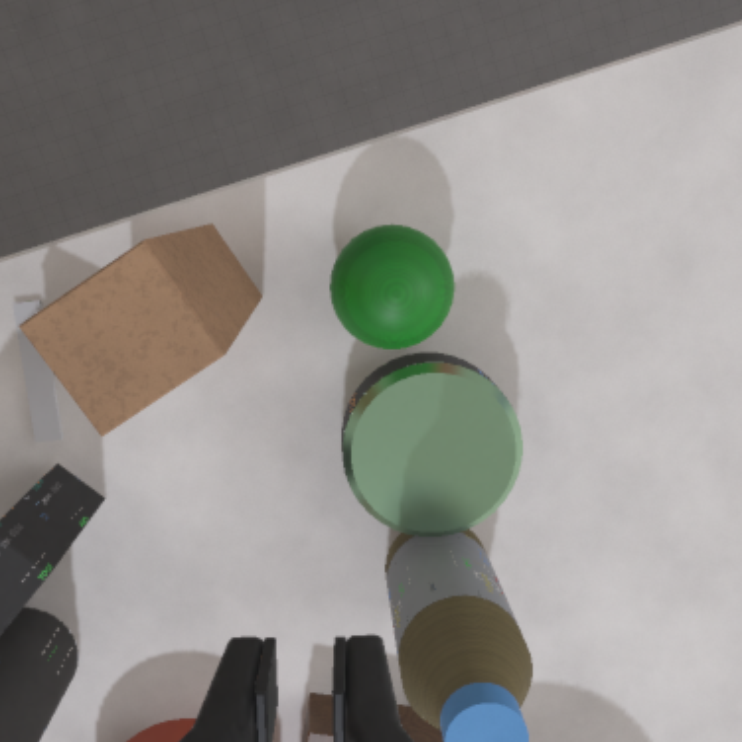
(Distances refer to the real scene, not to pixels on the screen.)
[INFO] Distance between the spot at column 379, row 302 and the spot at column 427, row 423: 66 millimeters
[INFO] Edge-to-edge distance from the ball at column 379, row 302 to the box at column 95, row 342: 33 millimeters
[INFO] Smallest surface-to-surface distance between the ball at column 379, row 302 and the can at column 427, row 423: 9 millimeters
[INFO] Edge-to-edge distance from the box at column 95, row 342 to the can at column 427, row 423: 64 millimeters
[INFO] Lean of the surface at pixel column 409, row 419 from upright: 90°
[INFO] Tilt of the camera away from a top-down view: 12°
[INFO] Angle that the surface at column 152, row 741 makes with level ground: 90°
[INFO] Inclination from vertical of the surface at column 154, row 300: 90°
